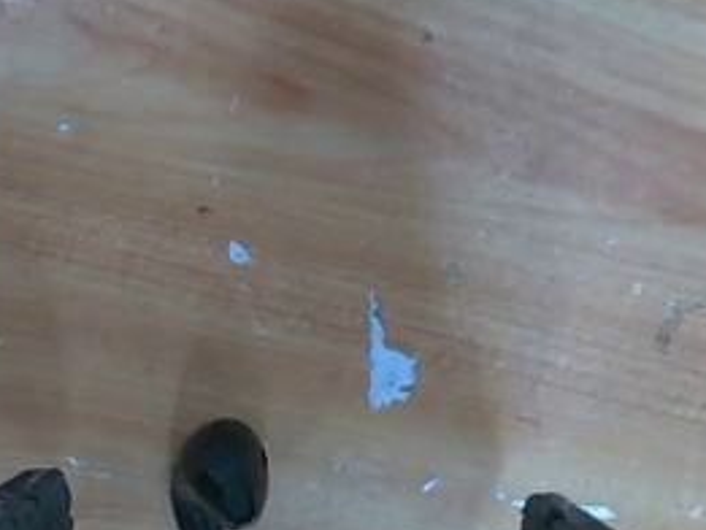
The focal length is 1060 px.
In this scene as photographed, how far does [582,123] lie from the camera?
0.487 ft

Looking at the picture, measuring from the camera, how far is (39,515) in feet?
0.431

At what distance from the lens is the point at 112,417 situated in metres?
0.150

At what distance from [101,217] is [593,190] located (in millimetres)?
68

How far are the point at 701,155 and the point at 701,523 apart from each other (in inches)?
2.39

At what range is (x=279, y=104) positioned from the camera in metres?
0.141

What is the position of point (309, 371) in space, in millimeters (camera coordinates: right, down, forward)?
(-6, 16, 153)

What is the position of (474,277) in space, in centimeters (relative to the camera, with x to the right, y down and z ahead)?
(1.7, 0.2, 15.2)

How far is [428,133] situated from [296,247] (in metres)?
0.023

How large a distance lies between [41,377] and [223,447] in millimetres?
28

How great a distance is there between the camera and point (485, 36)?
14.3 centimetres

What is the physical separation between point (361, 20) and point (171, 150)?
3.0cm

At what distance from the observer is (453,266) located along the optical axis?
0.152 meters

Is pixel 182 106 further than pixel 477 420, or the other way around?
pixel 477 420

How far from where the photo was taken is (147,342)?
5.82 inches

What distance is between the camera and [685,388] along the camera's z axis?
0.163 m

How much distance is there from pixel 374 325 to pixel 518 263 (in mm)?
22

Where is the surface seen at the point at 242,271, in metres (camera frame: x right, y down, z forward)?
(-0.016, 0.001, 0.147)

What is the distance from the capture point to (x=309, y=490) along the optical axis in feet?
0.521
